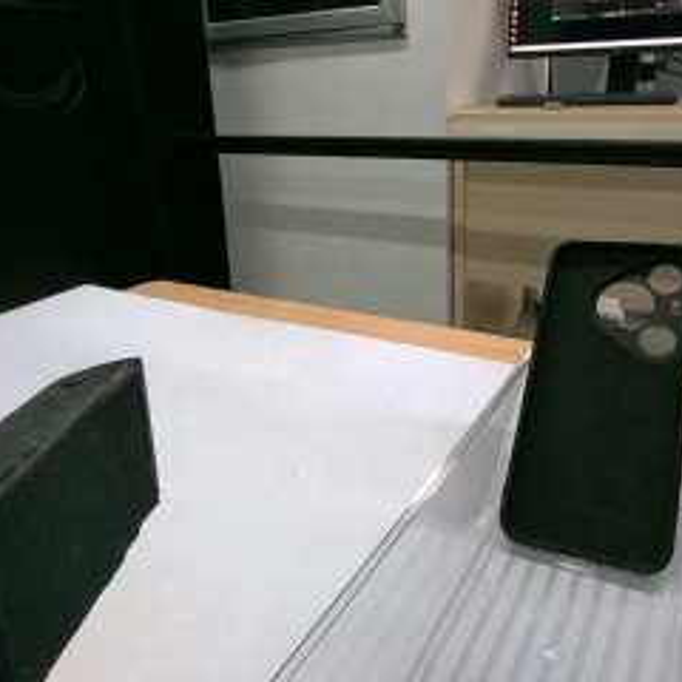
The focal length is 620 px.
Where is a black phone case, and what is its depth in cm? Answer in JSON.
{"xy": [592, 490], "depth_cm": 29.4}
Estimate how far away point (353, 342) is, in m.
0.545
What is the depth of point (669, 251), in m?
0.321
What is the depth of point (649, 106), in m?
1.460
